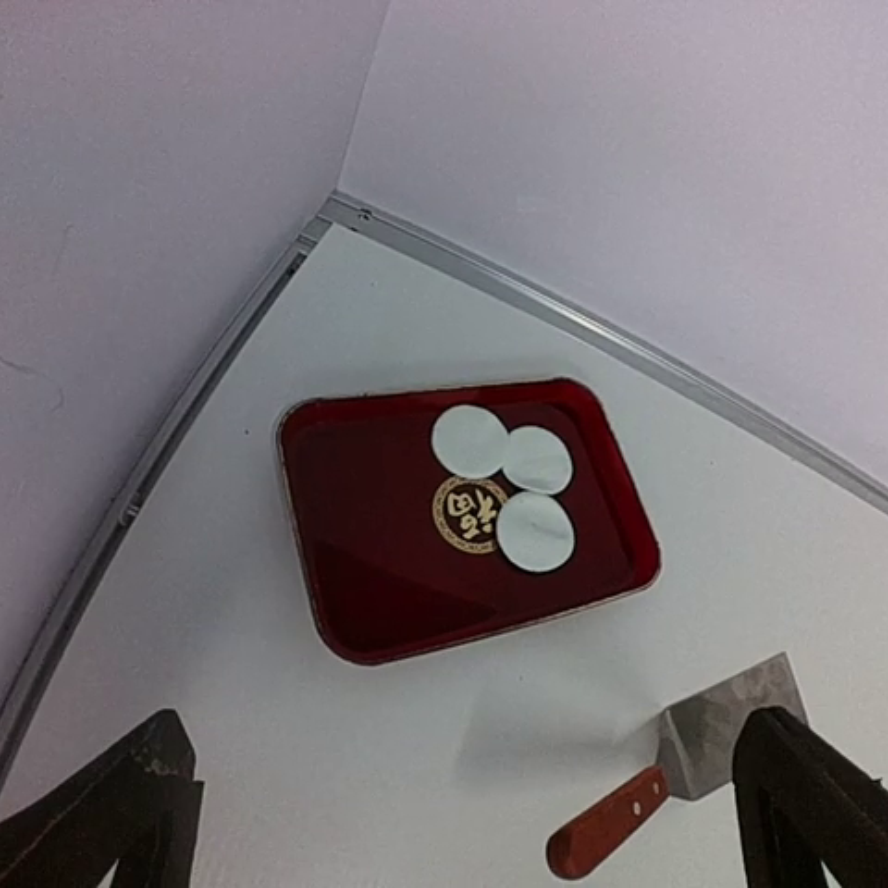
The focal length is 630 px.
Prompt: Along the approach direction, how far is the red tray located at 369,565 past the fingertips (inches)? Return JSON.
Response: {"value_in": 9.3}

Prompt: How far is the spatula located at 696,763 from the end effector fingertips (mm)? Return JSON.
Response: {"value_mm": 365}

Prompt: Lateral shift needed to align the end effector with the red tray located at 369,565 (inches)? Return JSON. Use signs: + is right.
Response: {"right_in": -2.5}

